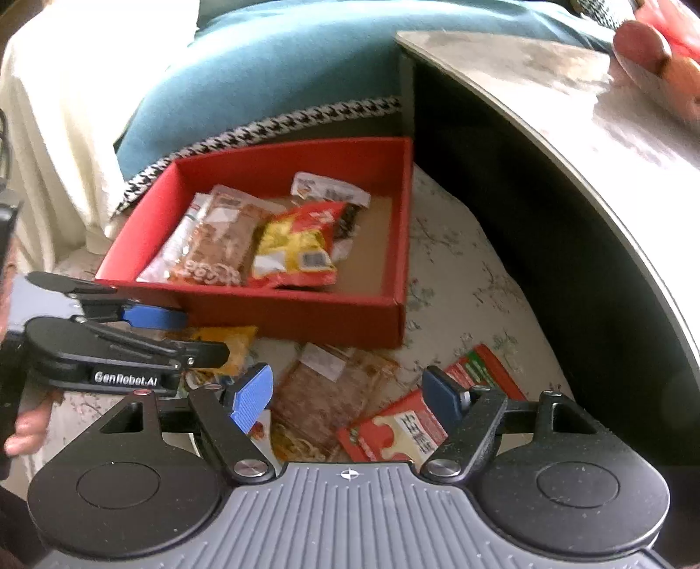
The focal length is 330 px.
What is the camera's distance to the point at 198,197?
34.6cm

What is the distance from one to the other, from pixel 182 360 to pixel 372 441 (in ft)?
0.456

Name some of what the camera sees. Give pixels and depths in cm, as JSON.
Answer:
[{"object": "brown snack packet", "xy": [326, 396], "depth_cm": 23.7}]

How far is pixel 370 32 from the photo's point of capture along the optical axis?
281 millimetres

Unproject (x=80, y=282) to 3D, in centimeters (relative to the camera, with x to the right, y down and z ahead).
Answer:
(-19.7, -1.0, 17.8)

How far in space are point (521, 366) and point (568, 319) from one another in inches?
2.36

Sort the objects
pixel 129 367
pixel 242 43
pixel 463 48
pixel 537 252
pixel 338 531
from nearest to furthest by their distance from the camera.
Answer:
pixel 338 531 → pixel 129 367 → pixel 537 252 → pixel 463 48 → pixel 242 43

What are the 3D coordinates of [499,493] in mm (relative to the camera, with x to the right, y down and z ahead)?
(27, 36, 47)

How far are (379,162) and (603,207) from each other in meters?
0.220

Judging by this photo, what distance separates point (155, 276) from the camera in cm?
28.3

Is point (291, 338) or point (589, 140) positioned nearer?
point (589, 140)

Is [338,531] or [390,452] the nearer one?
[338,531]

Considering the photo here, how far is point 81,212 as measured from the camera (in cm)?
29.4

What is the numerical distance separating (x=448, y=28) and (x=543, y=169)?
0.888 ft

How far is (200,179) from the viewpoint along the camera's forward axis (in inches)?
13.53

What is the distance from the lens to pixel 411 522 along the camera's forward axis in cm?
4.3

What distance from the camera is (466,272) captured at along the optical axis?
10.93 inches

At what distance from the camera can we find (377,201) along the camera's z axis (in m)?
0.326
